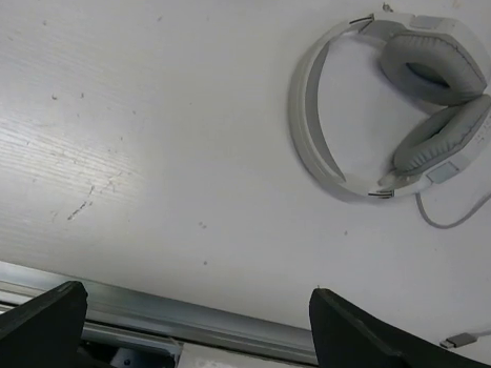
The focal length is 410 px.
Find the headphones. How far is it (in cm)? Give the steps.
Location: (433, 58)
Edge pixels: (289, 113), (486, 94)
Apparent size = √((486 − 289)² + (113 − 94)²) = 198 px
Physical size ≈ 21.0 cm
Depth = focal length × physical size / apparent size = 410 × 21.0 / 198 = 43.5 cm
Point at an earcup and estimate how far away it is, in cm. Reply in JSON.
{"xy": [451, 127], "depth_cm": 42.4}
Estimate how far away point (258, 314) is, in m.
0.466
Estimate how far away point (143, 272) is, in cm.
42.7
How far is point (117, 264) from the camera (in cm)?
41.9
